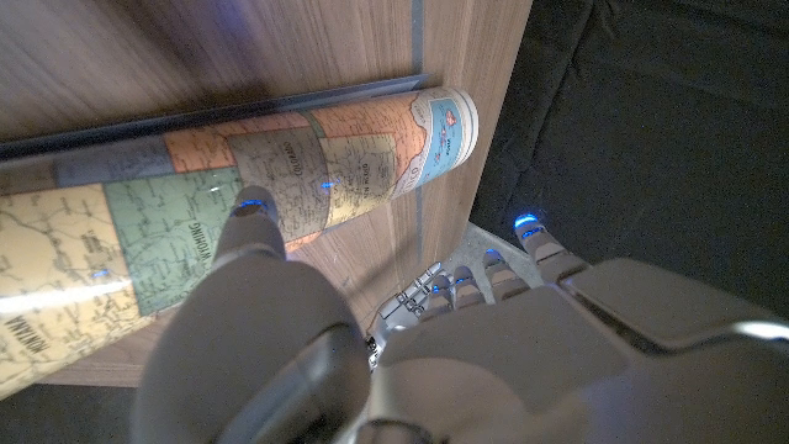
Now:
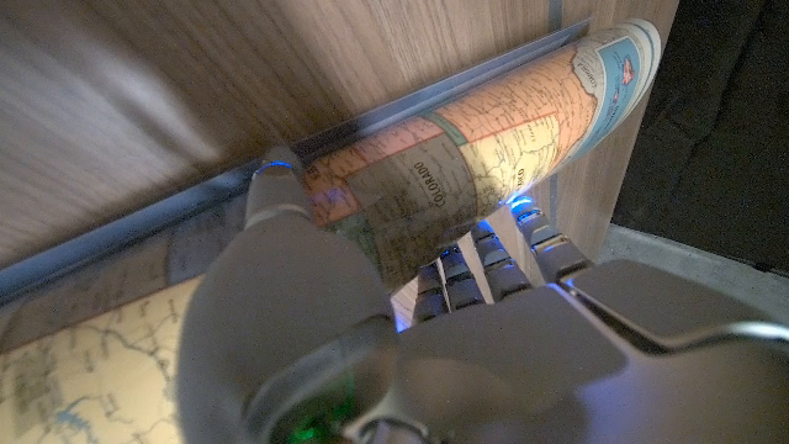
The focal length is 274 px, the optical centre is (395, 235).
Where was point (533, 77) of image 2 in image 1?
[383, 106]
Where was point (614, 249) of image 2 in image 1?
[470, 243]
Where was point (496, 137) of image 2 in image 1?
[347, 138]
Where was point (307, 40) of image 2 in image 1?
[207, 33]
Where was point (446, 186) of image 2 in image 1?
[304, 163]
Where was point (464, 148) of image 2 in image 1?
[322, 140]
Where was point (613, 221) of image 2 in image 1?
[470, 219]
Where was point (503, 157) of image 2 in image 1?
[350, 152]
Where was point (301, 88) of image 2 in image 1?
[198, 66]
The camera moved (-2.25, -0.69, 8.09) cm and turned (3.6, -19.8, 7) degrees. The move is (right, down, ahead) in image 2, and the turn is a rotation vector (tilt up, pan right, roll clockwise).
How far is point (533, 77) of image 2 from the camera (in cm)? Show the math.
Same point in image 1: (383, 106)
Lens distortion: small, but non-square pixels can throw off triangulation
Estimated depth ≈ 16.9 cm
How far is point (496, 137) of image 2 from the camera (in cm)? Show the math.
Same point in image 1: (347, 138)
Lens distortion: small, but non-square pixels can throw off triangulation
Estimated depth ≈ 14.7 cm
